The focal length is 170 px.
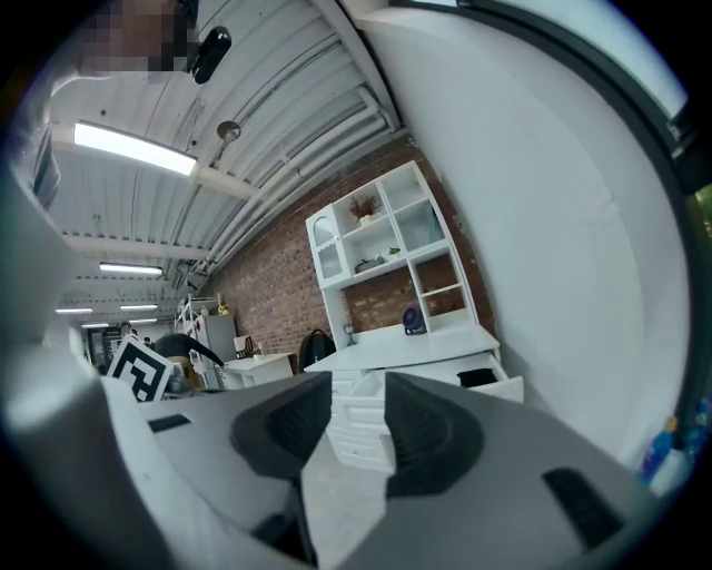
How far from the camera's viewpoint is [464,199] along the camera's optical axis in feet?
2.925

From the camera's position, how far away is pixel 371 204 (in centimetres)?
121.5

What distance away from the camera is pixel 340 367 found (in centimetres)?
82.8

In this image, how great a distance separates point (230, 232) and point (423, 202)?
2389mm

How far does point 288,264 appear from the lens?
193.1cm

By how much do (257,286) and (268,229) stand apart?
0.822m

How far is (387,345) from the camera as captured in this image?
1044mm

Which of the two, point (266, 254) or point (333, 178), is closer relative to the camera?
point (333, 178)

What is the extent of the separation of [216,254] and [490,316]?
3744mm

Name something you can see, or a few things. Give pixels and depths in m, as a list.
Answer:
- drawer [473, 381]: 0.497 m

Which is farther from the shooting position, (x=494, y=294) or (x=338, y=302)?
(x=338, y=302)

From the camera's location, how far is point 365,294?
1491 mm

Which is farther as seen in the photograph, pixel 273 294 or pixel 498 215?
pixel 273 294

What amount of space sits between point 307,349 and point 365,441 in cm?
96.9

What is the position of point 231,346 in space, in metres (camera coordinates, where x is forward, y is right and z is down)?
(2.240, -1.994, 0.958)

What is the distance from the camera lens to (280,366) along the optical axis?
65.57 inches

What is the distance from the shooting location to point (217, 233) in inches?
93.27

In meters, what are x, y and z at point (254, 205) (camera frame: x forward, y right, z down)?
(1.711, -1.226, -0.972)
